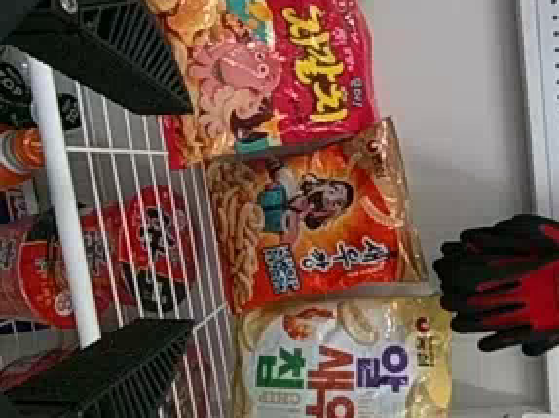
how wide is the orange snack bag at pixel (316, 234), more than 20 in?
nope
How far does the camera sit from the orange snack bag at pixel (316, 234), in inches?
About 16.9 in from the camera.
